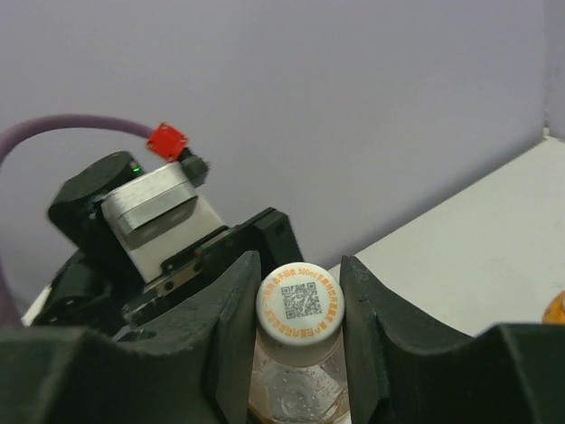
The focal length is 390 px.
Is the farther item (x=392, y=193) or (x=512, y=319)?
(x=392, y=193)

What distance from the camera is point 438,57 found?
0.653 meters

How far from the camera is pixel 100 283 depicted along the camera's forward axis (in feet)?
1.055

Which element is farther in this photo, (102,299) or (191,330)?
(102,299)

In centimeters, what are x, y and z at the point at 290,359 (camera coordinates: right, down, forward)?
(0.3, 4.8, 12.9)

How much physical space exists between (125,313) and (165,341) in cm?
16.3

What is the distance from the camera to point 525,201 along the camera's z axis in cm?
72.4

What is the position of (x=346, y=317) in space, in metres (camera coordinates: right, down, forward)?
(0.021, 0.033, 0.123)

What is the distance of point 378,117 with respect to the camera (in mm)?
675

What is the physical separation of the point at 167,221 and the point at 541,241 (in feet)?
2.182

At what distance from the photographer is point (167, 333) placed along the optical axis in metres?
0.075

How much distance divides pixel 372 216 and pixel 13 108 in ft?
1.984

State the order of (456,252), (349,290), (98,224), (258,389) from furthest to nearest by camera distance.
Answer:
(456,252) > (98,224) > (258,389) > (349,290)

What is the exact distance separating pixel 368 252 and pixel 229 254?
581 millimetres

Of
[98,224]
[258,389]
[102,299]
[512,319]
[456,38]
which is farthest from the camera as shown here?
[456,38]

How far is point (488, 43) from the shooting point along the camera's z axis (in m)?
0.670

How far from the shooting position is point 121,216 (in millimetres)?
210

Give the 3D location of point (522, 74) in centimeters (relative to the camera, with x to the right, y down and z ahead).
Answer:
(46.6, -26.7, 72.6)

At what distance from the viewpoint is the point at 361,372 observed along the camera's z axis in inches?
3.69

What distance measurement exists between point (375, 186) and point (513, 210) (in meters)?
0.269

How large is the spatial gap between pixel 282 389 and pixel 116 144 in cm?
50.5

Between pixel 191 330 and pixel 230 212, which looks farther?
pixel 230 212

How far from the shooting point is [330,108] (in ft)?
2.092
